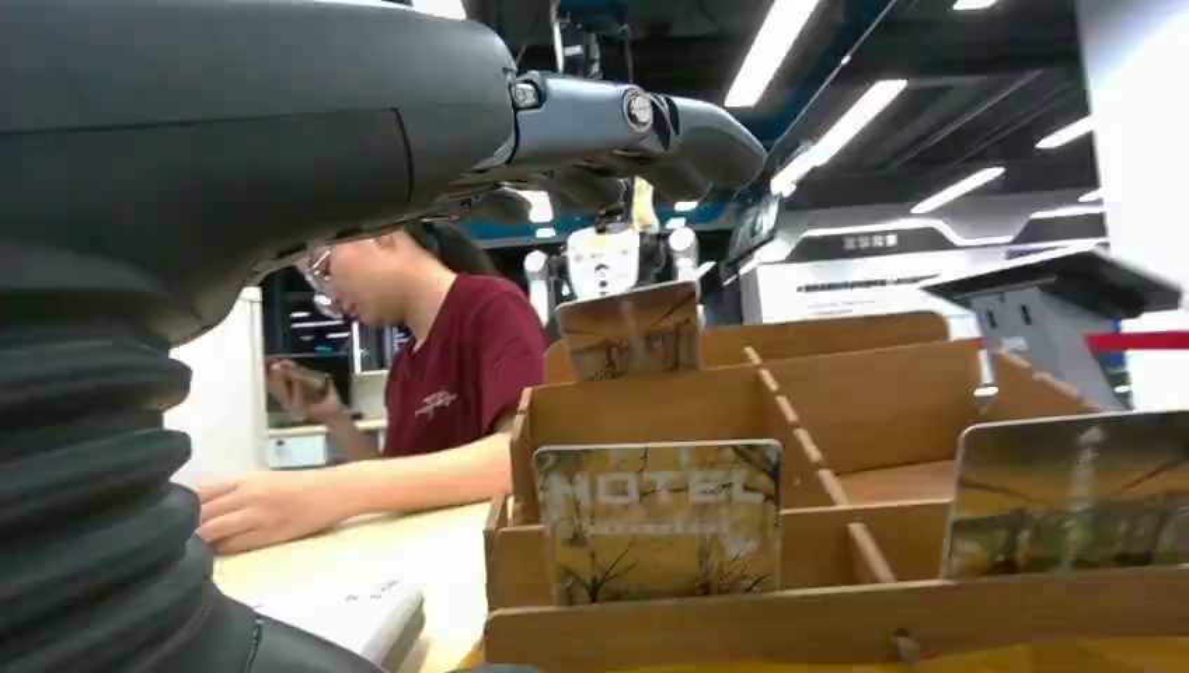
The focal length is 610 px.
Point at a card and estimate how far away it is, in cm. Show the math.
Pixel: (658, 511)
Edge pixels: (546, 525), (779, 518)
Size in the image = √((779 − 546)² + (525 − 518)²) = 233 px
Real size ≈ 4.9 cm
Distance from the camera = focal length × real size ÷ size in the image = 610 × 4.9 ÷ 233 = 12.8 cm
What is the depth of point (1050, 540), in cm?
12.8
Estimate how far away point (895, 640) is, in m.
0.127
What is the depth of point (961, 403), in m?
0.246
